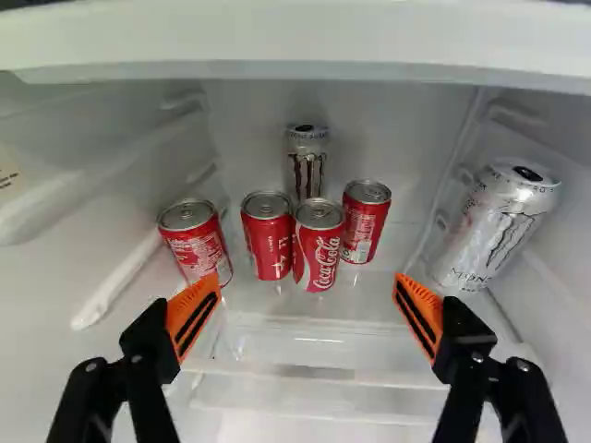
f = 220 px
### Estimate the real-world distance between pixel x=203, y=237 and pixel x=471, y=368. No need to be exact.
approximately 0.22 m

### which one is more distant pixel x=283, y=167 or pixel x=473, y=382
pixel x=283, y=167

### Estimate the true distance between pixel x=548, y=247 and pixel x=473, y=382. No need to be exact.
approximately 0.20 m

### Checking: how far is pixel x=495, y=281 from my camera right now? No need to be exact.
approximately 0.26 m

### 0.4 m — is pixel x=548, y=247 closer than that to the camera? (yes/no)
yes

